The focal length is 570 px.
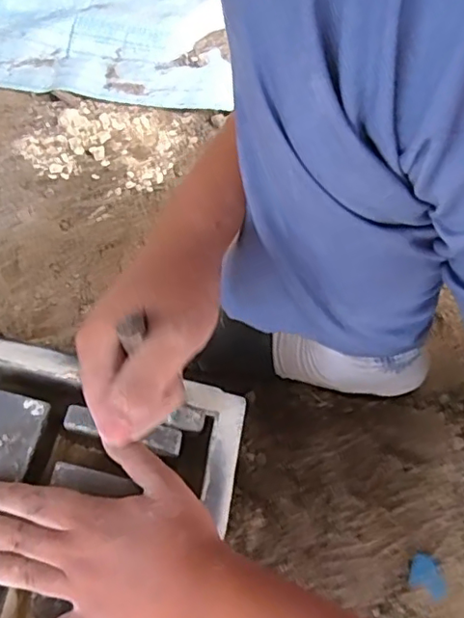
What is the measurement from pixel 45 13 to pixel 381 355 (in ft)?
2.186

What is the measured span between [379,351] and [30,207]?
42.9 cm

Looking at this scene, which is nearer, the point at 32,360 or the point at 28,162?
the point at 32,360

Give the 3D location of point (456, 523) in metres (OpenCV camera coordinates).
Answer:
(0.198, 0.187, 0.566)

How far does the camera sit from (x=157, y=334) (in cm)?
29.3

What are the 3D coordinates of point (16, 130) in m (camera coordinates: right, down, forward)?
(-0.281, -0.234, 0.689)

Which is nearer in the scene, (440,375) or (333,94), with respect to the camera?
(333,94)

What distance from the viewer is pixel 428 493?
1.878ft

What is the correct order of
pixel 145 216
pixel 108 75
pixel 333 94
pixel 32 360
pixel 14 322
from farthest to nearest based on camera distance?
pixel 108 75 → pixel 145 216 → pixel 14 322 → pixel 32 360 → pixel 333 94

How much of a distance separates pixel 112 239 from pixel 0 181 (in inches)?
6.47

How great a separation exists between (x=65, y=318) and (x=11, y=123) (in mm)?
290

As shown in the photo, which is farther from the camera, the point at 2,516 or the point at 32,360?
the point at 32,360

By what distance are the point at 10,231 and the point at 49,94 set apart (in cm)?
21.2

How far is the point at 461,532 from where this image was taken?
0.563m

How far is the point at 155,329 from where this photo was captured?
0.964ft

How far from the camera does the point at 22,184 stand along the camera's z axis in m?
0.664

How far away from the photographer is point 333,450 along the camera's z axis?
0.577m

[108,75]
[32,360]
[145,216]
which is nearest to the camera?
[32,360]

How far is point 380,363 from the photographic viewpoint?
1.602ft

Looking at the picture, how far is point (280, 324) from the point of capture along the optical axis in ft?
1.502

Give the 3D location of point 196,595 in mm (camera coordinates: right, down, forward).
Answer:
(-24, 167, 361)

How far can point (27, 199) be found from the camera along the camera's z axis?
65.7 cm

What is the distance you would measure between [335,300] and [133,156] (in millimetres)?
415
